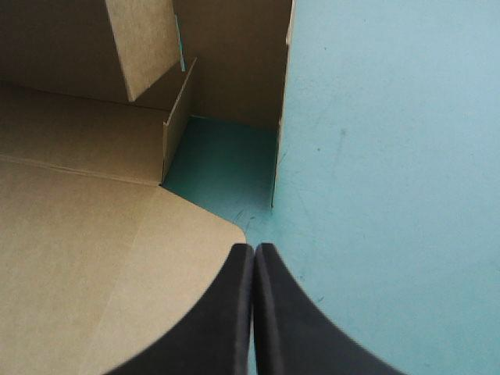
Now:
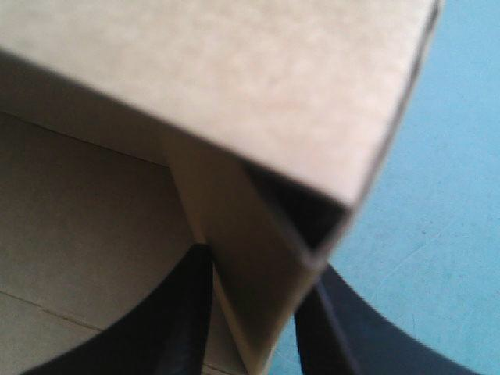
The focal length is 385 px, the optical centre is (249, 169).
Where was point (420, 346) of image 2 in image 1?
on the gripper
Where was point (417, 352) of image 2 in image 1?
on the gripper
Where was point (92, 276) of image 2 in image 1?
[77, 145]
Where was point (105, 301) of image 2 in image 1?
[87, 151]
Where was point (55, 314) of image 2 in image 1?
[64, 163]
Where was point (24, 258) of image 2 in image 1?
[38, 148]
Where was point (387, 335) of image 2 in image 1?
on the gripper
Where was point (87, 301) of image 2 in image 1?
[78, 154]
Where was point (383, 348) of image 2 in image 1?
on the gripper
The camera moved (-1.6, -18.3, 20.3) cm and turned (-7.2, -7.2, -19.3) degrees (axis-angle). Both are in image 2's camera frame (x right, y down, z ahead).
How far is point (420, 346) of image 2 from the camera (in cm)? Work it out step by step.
In image 1: it moves with the camera, so can't triangulate
Depth by eye ≈ 7.0 cm
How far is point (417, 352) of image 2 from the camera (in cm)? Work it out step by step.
In image 1: it moves with the camera, so can't triangulate
Depth by eye ≈ 6.7 cm
